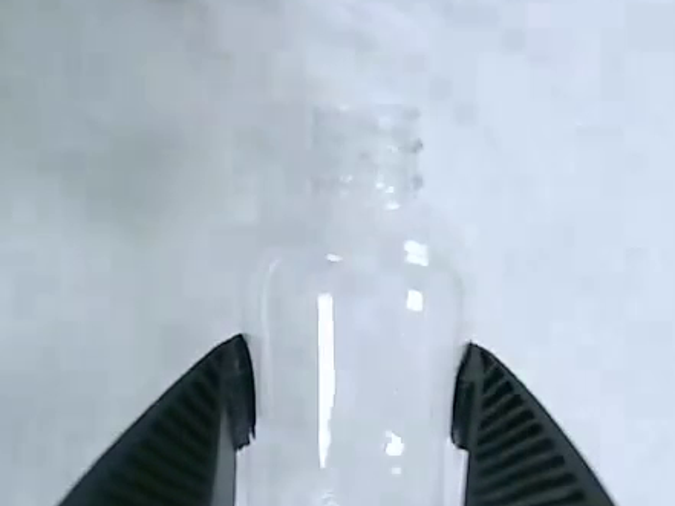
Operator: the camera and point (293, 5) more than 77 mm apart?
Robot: yes
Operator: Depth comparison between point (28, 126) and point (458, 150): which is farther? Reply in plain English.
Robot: Point (458, 150), I'd say.
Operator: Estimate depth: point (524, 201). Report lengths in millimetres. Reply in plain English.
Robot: 187 mm.
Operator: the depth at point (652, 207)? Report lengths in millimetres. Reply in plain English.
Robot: Close to 197 mm.
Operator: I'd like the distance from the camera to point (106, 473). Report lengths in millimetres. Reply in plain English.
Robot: Roughly 98 mm.
